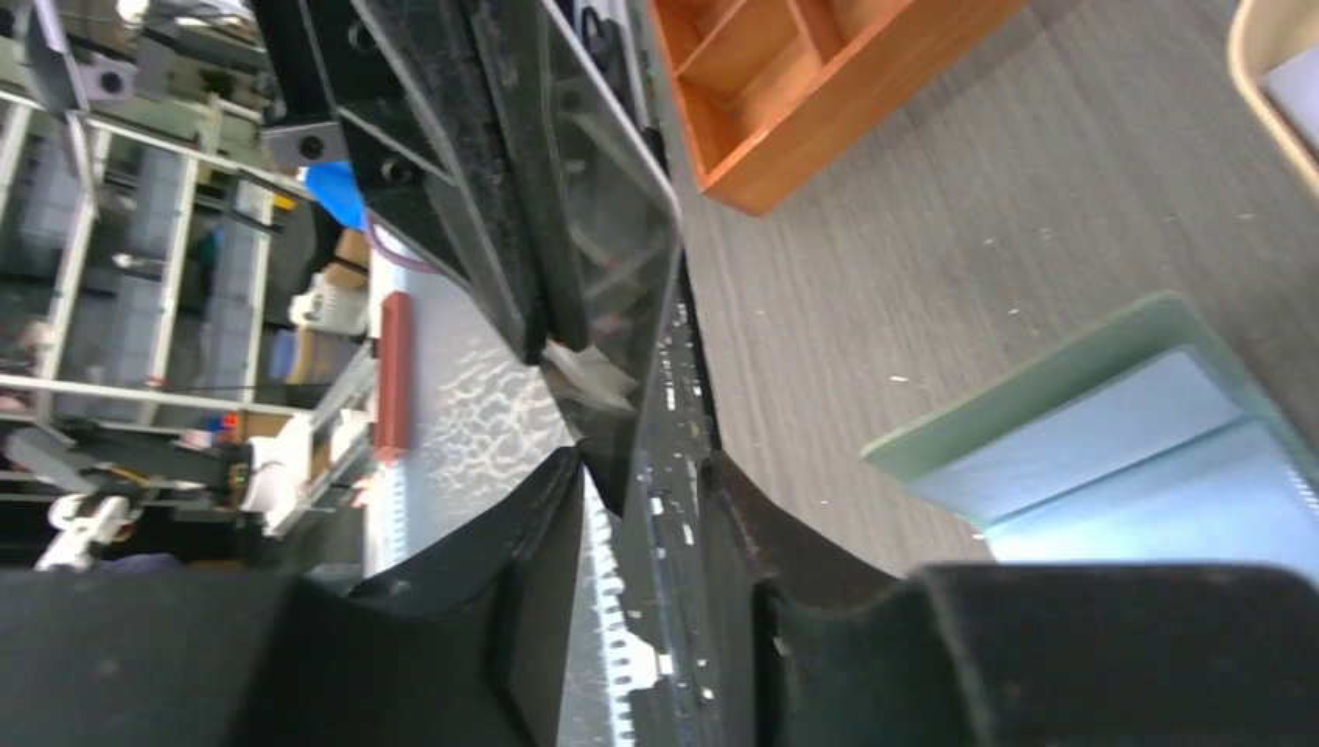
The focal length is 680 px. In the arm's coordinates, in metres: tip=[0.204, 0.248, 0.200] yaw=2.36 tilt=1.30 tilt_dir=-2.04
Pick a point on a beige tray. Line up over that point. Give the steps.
Beige tray: at (1276, 42)
Going straight down, the gripper lands at: (974, 514)
Offset right in the image: about 0.119 m
Offset up in the image: about 0.137 m
Image right, in the arm's axes = (cos(yaw), sin(yaw)) = (cos(2.36), sin(2.36)) = (-0.710, 0.704)
Image up, in the arm's axes = (-sin(yaw), cos(yaw)) = (-0.704, -0.710)
Move = offset right * image right + offset up * image up = 0.119 * (-0.710, 0.704) + 0.137 * (-0.704, -0.710) = (-0.181, -0.013) m
Target = tip + move = (0.204, 0.248) + (-0.181, -0.013) = (0.023, 0.235) m
Distance to move = sqrt((-0.181)^2 + (-0.013)^2) = 0.181 m
Lined up already (within 0.02 m)? 0.181 >= 0.02, so no
